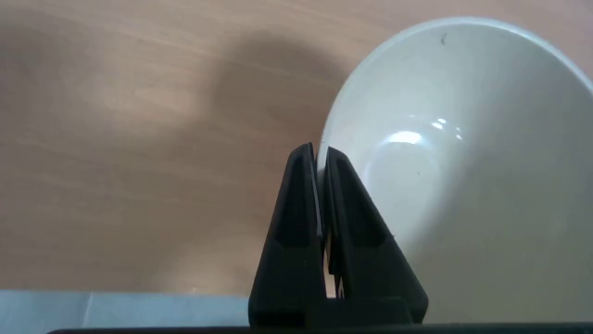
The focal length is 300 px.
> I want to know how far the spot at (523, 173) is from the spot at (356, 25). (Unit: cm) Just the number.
15.7
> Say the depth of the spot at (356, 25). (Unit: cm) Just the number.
23.6
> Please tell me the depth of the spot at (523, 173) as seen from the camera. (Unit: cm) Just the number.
15.7
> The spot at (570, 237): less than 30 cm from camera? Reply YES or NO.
YES.
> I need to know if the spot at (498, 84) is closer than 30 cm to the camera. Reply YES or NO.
YES.
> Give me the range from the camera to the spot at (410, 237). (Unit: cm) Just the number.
17.0
